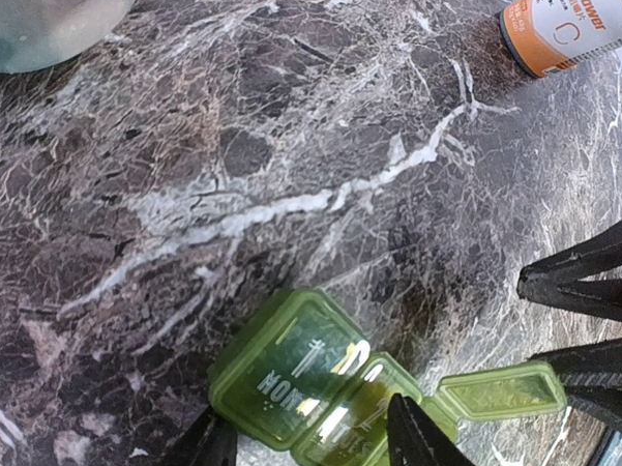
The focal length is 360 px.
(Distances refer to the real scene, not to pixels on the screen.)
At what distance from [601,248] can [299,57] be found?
0.417ft

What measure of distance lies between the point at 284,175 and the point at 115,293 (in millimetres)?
63

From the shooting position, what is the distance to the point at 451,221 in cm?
14.1

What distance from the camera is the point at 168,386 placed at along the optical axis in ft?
0.31

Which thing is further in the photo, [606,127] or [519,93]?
[606,127]

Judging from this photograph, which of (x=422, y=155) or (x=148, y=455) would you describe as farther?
(x=422, y=155)

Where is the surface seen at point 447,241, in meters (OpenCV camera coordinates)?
(0.056, 0.004, 0.140)

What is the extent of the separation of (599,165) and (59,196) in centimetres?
34.2

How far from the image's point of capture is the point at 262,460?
10.3 cm

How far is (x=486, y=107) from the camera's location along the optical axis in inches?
6.25

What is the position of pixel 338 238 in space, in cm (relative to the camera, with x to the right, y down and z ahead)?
(0.9, 0.2, 11.9)

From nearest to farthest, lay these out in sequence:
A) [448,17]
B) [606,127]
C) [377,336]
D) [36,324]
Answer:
[36,324], [377,336], [448,17], [606,127]

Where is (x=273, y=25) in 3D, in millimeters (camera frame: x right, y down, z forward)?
(-13, -76, 115)

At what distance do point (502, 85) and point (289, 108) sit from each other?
0.433ft

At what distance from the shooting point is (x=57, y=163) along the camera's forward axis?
0.09 m

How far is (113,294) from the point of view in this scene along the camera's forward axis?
0.295ft

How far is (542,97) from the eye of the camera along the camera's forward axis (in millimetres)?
187

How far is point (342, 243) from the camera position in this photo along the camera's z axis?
12.0cm

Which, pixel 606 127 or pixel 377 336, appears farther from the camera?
pixel 606 127

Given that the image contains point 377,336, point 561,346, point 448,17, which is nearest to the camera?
point 377,336

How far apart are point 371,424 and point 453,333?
2.58 inches

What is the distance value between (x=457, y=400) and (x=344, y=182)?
0.277 feet

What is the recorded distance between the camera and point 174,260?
0.321 feet
